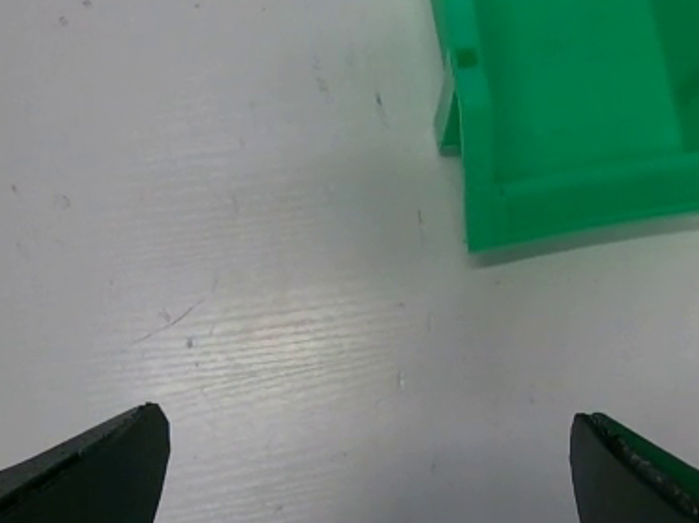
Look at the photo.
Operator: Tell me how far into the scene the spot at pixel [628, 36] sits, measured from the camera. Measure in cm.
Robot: 33.3 cm
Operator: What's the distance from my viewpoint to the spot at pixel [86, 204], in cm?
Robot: 32.6 cm
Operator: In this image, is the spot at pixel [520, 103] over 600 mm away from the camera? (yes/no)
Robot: no
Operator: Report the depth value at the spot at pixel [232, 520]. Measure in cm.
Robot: 29.8 cm
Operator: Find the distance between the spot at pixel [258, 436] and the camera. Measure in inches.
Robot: 12.0 in
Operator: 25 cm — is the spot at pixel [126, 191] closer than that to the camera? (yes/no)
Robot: no
